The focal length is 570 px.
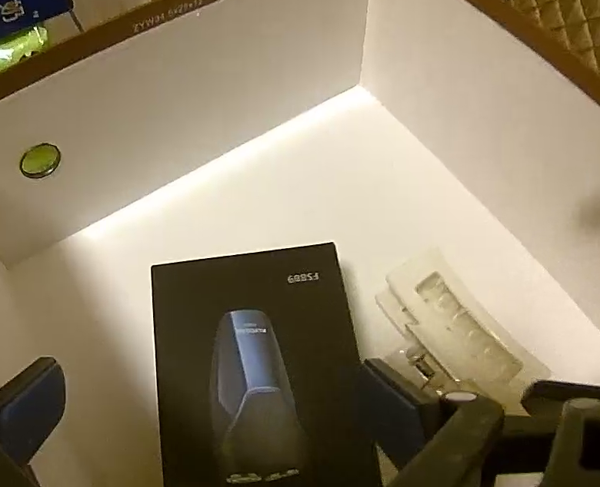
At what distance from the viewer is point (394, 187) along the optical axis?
12.61 inches

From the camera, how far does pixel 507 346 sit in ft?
0.797

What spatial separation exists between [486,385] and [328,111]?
19.2 centimetres

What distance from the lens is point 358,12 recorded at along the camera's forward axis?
30.6 centimetres

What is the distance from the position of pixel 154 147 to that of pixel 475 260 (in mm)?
179

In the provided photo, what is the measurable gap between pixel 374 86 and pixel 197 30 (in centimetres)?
14.0

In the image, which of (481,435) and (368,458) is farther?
(368,458)

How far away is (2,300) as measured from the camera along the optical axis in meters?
0.224

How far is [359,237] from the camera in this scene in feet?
0.993

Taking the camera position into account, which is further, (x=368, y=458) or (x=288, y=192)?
(x=288, y=192)

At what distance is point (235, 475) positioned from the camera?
0.193 meters

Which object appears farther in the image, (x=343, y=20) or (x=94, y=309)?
(x=343, y=20)

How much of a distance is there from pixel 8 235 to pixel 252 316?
5.35 inches

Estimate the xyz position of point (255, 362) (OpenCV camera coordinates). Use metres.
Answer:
(-0.017, 0.046, 0.217)

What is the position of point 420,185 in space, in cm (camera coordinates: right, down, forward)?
(6.9, -3.3, 32.3)

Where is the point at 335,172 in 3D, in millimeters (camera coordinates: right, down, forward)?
(21, -40, 325)

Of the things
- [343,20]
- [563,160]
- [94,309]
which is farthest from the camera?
[343,20]

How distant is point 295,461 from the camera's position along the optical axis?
0.197 metres

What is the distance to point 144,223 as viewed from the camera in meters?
0.300

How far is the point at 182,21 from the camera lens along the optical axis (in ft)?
0.774

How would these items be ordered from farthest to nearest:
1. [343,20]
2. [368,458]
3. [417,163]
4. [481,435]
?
1. [417,163]
2. [343,20]
3. [368,458]
4. [481,435]

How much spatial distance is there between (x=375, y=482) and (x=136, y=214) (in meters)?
0.190

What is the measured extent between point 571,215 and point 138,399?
0.224m
